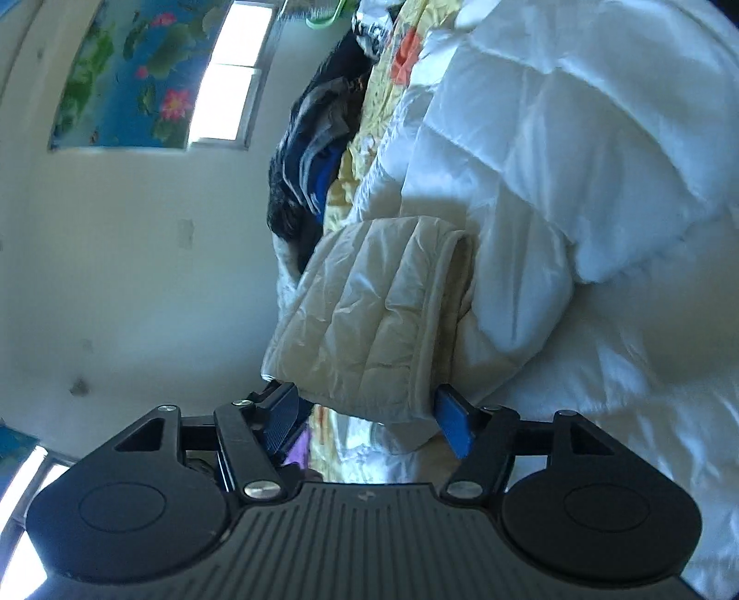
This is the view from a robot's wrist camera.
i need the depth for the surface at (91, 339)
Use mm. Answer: 1855 mm from the camera.
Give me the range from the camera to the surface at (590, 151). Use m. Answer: Looks like 0.091 m.
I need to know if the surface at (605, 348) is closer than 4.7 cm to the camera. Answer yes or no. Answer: no
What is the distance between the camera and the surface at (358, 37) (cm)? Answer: It's about 58.1 cm away.
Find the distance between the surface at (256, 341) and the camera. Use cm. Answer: I'd estimate 218.6 cm.
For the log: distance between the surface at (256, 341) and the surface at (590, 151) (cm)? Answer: roughly 225.3 cm
